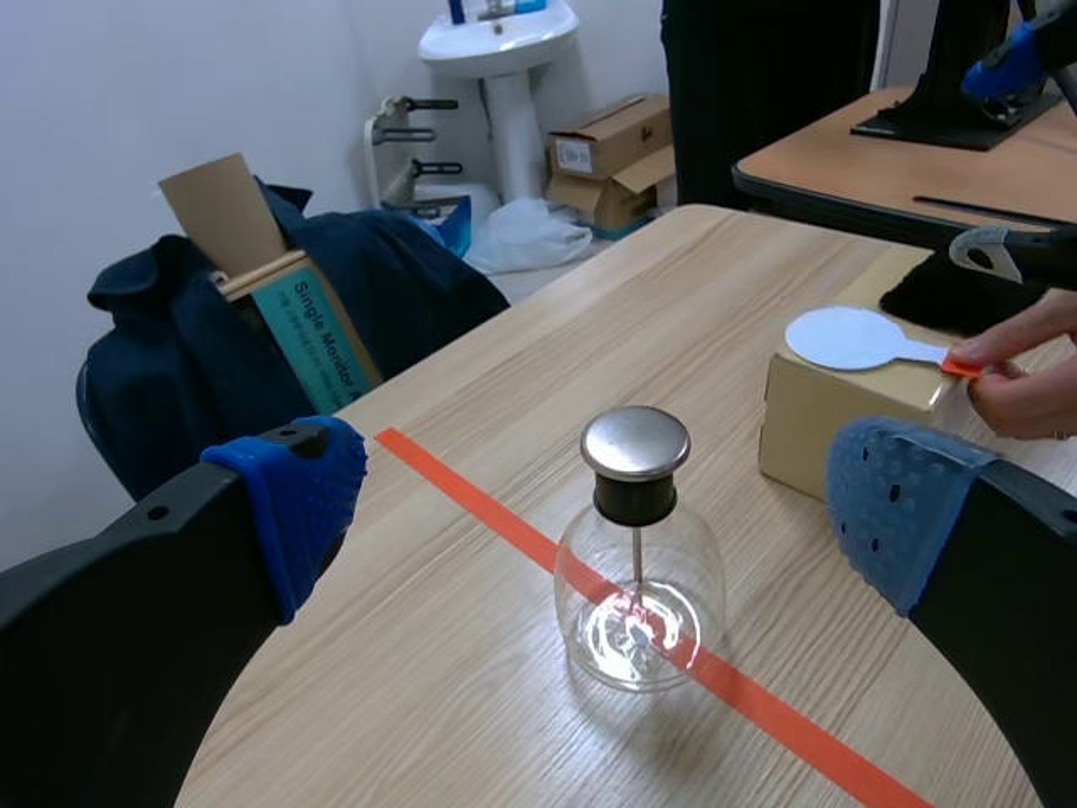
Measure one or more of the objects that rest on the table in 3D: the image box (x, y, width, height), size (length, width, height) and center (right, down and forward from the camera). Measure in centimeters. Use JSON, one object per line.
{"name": "clear glass bottle", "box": [555, 406, 170, 286], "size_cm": [8.5, 5.8, 15.5], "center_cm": [4.9, 8.4, 33.4]}

